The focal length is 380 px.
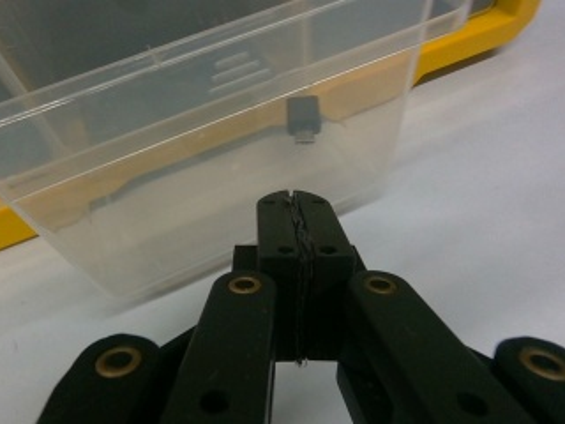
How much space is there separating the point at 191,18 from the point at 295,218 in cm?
10.0

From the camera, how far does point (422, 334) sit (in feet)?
0.204

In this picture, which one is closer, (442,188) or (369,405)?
(369,405)

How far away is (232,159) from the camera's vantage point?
12.0cm

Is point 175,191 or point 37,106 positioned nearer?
point 37,106

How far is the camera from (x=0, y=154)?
75mm

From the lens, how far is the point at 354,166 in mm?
157

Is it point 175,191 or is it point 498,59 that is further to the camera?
point 498,59

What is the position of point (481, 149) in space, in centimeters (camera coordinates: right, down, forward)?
(9.5, -3.0, 19.2)

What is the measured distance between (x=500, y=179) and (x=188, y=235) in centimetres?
14.1

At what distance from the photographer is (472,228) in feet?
0.543

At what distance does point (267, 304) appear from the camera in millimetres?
68

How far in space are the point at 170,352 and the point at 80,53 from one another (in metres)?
0.125

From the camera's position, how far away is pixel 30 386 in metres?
0.137

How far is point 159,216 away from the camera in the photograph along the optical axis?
12.4 centimetres

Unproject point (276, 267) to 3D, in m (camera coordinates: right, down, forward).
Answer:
(-0.001, 0.011, 0.079)

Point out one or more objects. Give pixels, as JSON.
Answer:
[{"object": "clear plastic drawer", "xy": [172, 149]}]

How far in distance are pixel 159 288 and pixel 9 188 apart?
0.281 feet
